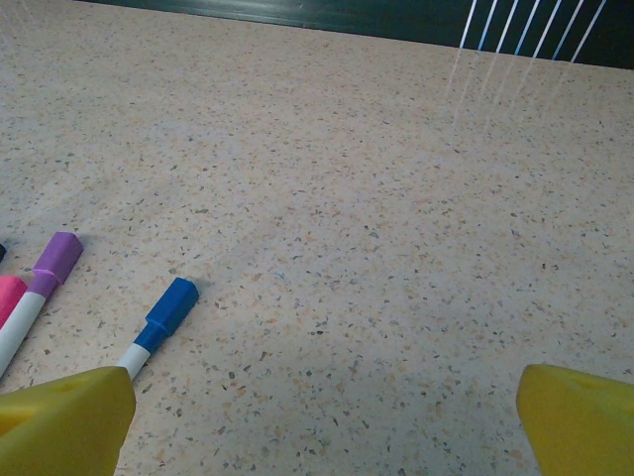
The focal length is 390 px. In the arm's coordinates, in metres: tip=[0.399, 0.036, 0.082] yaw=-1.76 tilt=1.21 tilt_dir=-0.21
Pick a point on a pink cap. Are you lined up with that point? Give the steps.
Pink cap: at (12, 287)
Where the gripper would land if lowered vertically: (311, 462)
Offset right in the image ~ -0.141 m
Offset up in the image ~ 0.067 m
Image right, in the arm's axes = (cos(yaw), sin(yaw)) = (cos(-1.76), sin(-1.76)) = (-0.188, -0.982)
Image up, in the arm's axes = (-sin(yaw), cos(yaw)) = (0.982, -0.188)
Move = offset right * image right + offset up * image up = -0.141 * (-0.188, -0.982) + 0.067 * (0.982, -0.188) = (0.092, 0.126) m
Target = tip + move = (0.399, 0.036) + (0.092, 0.126) = (0.491, 0.162) m
Length of the move = sqrt(0.092**2 + 0.126**2) = 0.156 m
Lined up (within 0.02 m)? 0.156 >= 0.02, so no
